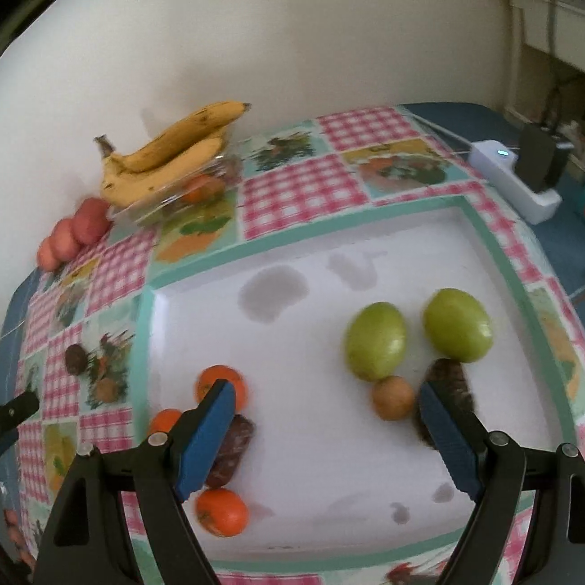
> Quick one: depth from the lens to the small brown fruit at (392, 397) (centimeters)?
approx. 14.9 centimeters
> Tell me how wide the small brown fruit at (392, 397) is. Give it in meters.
approx. 0.026 meters
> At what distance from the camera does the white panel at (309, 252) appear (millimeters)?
approx. 227 millimeters
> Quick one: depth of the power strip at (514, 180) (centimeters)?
approx. 21.2 centimeters
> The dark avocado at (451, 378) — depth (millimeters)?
approx. 146 millimeters
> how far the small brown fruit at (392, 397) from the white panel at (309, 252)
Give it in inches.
approx. 5.3 inches
